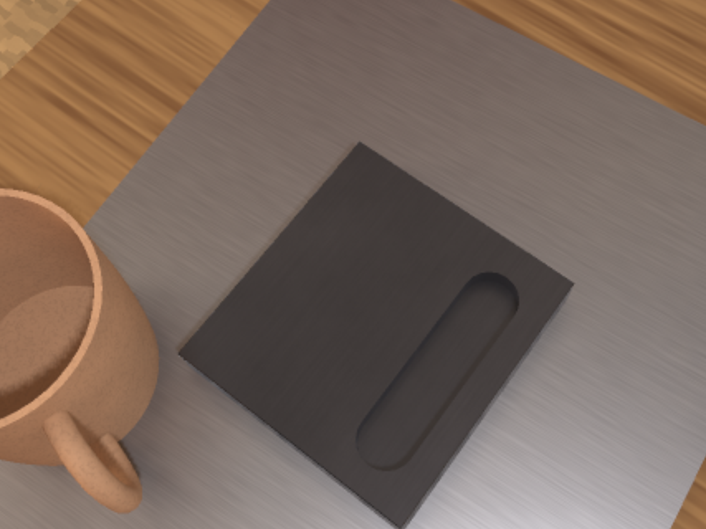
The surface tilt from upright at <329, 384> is 90 deg.
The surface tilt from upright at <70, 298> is 90 deg.
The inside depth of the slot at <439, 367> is 0.4 inches.
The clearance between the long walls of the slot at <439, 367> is 1.0 inches.
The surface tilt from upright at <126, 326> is 1 deg.
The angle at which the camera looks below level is 69 deg.
